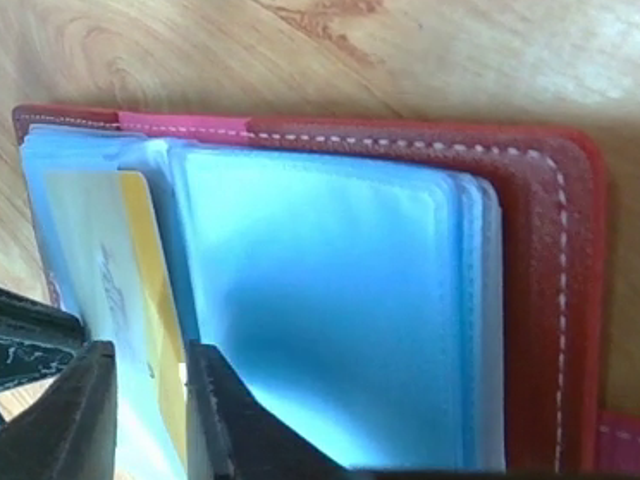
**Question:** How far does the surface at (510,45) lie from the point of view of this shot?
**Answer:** 0.113 metres

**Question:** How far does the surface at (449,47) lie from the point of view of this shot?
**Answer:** 0.119 metres

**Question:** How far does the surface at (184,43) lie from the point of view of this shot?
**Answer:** 0.156 metres

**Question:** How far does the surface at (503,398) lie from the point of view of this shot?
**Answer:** 0.123 metres

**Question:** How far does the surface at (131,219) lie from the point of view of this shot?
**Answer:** 0.161 metres

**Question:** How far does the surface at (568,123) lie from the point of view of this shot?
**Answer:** 0.110 metres

